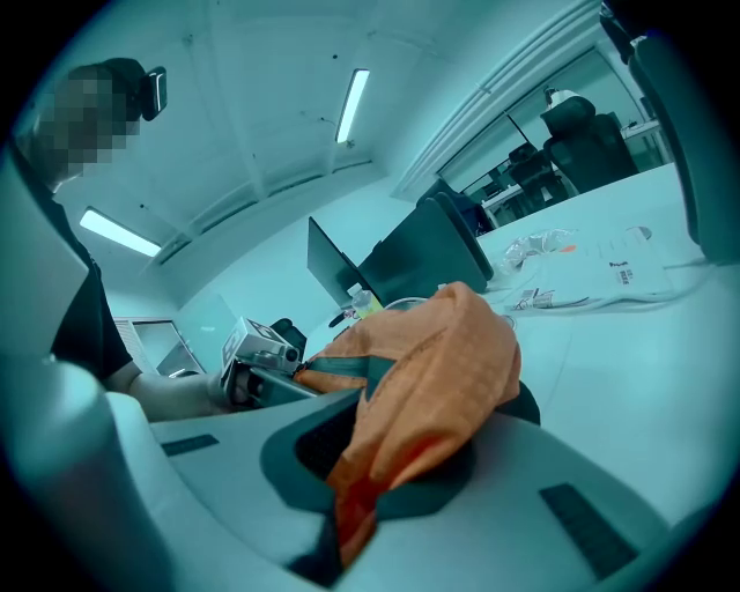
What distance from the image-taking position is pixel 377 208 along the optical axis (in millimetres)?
3250

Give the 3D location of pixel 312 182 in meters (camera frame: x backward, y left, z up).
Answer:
(-2.971, 1.186, 2.271)

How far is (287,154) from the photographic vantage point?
88.19 inches

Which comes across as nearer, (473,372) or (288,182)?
(473,372)

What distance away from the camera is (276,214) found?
2.707 m

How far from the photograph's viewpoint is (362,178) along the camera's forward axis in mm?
3275

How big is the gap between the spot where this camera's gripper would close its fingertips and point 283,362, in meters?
0.149

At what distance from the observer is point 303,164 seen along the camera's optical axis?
268.5 centimetres

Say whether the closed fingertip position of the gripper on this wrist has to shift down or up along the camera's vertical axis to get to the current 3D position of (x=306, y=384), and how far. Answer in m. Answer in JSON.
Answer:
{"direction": "down", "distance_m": 0.022}

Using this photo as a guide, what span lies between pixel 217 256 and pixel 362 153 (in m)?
3.509

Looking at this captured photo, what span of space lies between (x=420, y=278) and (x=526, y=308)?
0.314 meters

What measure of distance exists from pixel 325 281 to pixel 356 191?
3055 millimetres

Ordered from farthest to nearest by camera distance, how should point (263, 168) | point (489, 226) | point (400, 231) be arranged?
point (263, 168) → point (489, 226) → point (400, 231)

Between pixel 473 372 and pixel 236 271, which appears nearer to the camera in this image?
pixel 473 372

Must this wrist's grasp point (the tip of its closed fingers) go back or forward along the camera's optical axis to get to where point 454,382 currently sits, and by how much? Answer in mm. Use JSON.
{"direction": "back", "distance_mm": 37}

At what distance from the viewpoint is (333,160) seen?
274.4 cm

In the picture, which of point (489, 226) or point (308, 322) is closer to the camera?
point (489, 226)

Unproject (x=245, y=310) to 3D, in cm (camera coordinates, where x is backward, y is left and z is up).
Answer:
(-238.8, 200.0, -20.2)

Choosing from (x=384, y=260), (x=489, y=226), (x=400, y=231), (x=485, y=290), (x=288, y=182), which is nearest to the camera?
(x=485, y=290)

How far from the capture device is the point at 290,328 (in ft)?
6.232

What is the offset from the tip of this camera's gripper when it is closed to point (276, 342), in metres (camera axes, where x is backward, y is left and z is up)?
(-0.103, 0.120, -0.007)

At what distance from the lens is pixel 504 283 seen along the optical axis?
343 mm

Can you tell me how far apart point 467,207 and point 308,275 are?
2.465 m

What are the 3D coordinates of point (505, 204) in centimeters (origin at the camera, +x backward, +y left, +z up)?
(-235.9, -227.0, 160.3)

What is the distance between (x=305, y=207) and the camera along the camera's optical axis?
286.6cm

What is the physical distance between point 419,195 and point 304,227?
2516 millimetres

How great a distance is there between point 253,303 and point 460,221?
2.958 meters
